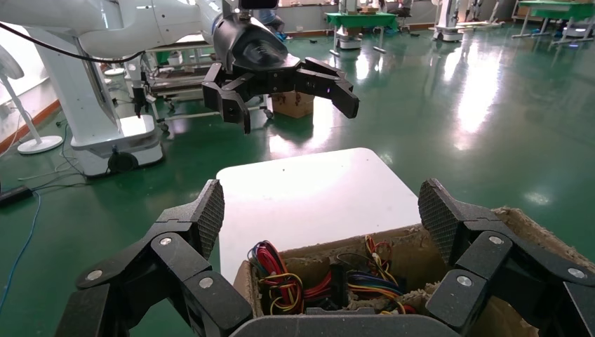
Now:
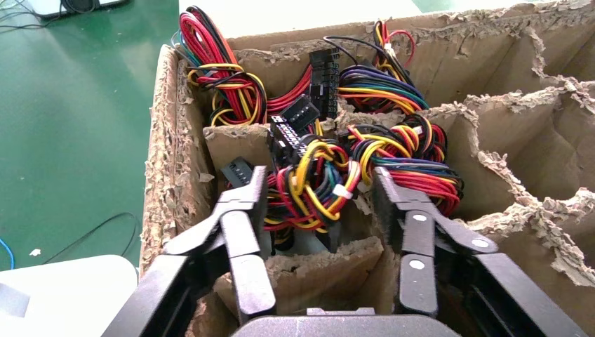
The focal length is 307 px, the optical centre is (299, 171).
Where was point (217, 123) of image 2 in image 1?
[272, 306]
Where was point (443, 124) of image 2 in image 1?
[414, 304]
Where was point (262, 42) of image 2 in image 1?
[299, 253]
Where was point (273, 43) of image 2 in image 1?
[306, 253]
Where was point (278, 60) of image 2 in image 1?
[309, 263]
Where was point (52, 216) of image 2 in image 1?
out of view
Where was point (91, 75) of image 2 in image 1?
[122, 224]
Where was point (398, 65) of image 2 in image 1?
[382, 267]
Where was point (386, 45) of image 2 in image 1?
[373, 254]
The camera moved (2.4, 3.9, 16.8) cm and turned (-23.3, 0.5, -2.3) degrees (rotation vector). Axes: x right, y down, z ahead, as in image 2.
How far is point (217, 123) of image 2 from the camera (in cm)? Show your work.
Match in image 1: (272, 306)
Lens distortion: small
Without the rotation = (272, 306) rotated by (23.3, -0.5, 2.3) degrees = (269, 172)
Shift in x = 269 - 217 = 52 px
Pixels from centre = 269 - 299 = -30 px
Depth = (focal length * move right - pixels from centre * move ahead) / shift = (307 * 2.4 - (-30) * 16.8) / 52 = (736.8 - (-504)) / 52 = 1240.8 / 52 = 23.9 cm
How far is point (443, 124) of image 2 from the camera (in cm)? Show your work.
Match in image 1: (414, 304)
Lens distortion: small
Without the rotation = (414, 304) rotated by (23.3, -0.5, 2.3) degrees = (399, 175)
Shift in y = 175 - 124 = 51 px
Pixels from centre = 175 - 171 = 4 px
Depth = (focal length * move down - pixels from centre * move ahead) / shift = (307 * 3.9 - 4 * 16.8) / 51 = (1197.3 - 67.2) / 51 = 1130.1 / 51 = 22.2 cm
